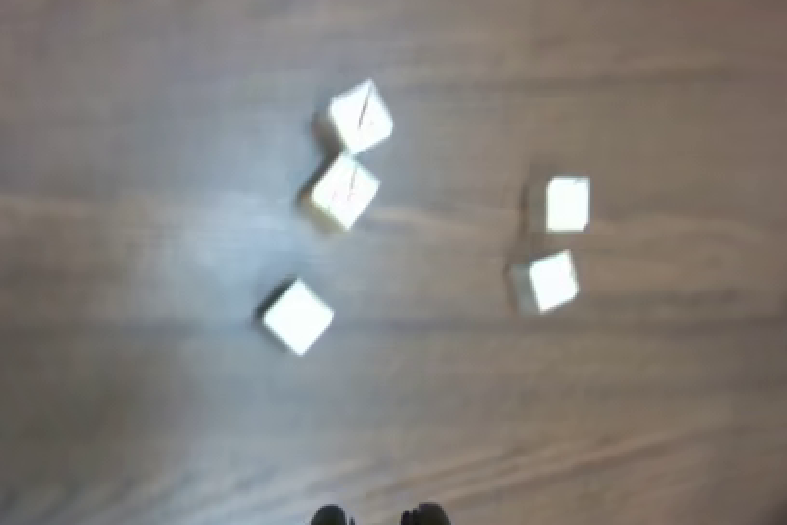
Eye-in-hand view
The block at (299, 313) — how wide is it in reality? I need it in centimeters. 3.3 cm.
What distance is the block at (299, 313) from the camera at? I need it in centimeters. 35.5 cm.
